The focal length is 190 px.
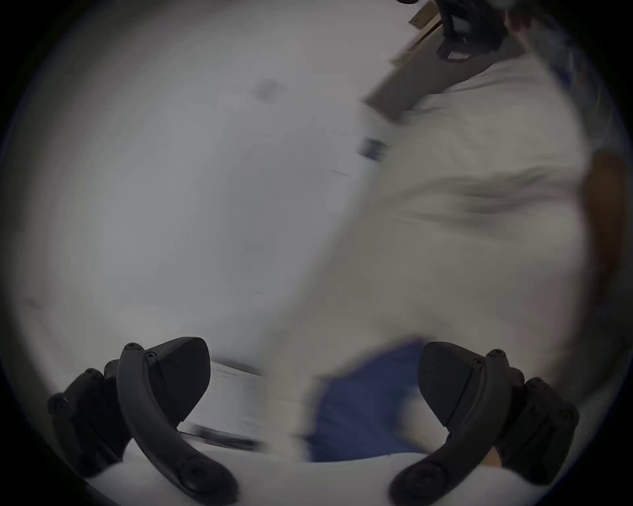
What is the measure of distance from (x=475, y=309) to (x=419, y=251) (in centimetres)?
23.0

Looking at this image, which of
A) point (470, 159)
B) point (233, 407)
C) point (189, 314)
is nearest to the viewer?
point (470, 159)

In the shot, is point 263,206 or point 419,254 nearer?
point 419,254

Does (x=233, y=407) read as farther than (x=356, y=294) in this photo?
Yes

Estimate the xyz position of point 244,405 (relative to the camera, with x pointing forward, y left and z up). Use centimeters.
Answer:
(84.0, 44.5, -92.8)

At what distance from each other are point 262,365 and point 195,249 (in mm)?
823

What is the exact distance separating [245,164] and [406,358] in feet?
4.057

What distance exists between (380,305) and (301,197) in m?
0.905

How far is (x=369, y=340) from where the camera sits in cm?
46.3

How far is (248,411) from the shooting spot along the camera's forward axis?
0.803 meters

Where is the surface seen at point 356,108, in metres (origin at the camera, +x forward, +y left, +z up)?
(1.144, -0.310, 1.128)

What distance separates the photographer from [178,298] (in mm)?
1049

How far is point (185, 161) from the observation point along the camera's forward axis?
910mm

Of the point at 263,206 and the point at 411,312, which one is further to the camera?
the point at 263,206

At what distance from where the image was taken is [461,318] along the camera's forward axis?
29.0 centimetres

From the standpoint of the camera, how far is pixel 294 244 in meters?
1.243

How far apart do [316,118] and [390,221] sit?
988 mm

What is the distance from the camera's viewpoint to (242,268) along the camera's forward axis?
3.822 feet

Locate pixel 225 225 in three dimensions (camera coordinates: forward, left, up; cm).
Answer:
(107.7, 57.4, 17.4)

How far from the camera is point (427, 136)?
610mm

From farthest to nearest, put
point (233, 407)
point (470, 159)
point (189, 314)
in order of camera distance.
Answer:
point (189, 314)
point (233, 407)
point (470, 159)

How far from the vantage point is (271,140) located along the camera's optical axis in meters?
1.051

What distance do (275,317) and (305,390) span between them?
0.623 metres
